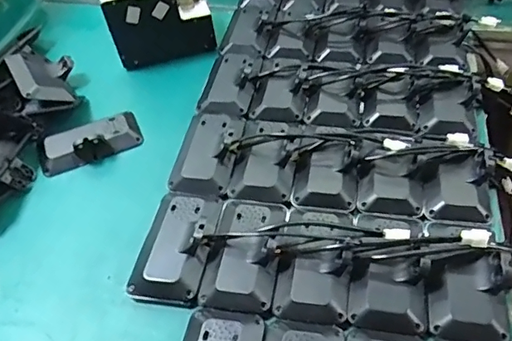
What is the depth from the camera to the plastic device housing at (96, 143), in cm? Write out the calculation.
Edges: (39, 160), (138, 126)
Real size across the line of sight ≈ 16.8 cm
Apparent size = √((138 − 39)² + (160 − 126)²) = 105 px
Focal length ≈ 480 px
Depth = focal length × real size / apparent size = 480 × 16.8 / 105 = 76.8 cm
